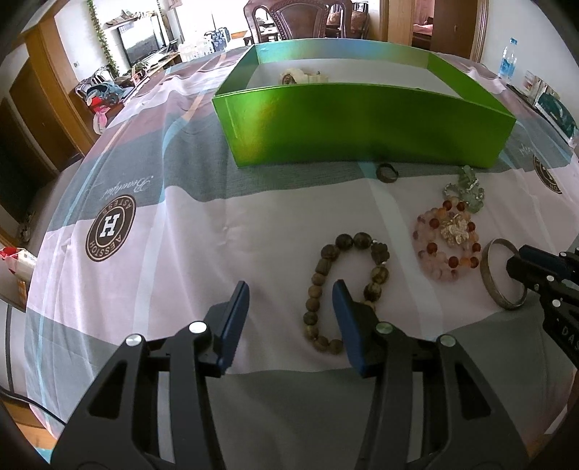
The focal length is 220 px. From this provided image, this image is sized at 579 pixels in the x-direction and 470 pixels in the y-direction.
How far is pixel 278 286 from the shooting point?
13.2 centimetres

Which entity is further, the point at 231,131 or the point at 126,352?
the point at 231,131

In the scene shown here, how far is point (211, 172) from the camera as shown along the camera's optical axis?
0.192 m

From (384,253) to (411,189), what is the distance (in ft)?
0.231

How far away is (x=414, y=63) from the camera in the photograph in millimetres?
233

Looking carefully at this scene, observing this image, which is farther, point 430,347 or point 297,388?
point 297,388

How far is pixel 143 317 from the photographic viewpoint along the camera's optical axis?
0.415 ft

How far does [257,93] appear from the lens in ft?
0.422

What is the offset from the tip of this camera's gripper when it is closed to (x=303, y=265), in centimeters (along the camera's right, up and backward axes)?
(0.9, 1.2, -0.7)

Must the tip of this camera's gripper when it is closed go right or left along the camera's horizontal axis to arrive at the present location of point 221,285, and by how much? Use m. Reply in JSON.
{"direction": "left", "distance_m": 0.043}

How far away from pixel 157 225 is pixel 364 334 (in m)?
0.177

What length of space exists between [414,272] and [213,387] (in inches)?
5.62

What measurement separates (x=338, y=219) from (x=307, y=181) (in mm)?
43

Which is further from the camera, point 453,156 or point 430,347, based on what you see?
point 453,156

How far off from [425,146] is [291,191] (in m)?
0.125

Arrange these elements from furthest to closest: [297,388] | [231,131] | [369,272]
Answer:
[231,131]
[369,272]
[297,388]

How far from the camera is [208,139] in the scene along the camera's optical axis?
0.224m

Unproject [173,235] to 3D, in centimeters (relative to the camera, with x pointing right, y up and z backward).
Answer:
(-8.1, -0.5, -14.1)

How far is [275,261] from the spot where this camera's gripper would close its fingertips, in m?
0.020

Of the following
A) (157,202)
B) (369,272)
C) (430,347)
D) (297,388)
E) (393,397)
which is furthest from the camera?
(157,202)

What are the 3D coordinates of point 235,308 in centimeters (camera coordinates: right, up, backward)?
(-2.4, -3.6, -9.4)

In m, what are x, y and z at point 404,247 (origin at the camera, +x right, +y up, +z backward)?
(0.077, -0.013, -0.136)

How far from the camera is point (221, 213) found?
0.546ft

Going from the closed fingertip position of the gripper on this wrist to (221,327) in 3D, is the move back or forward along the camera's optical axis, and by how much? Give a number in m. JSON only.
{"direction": "back", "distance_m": 0.051}

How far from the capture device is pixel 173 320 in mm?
125

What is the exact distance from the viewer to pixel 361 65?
255 mm

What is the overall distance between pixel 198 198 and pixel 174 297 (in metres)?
0.084
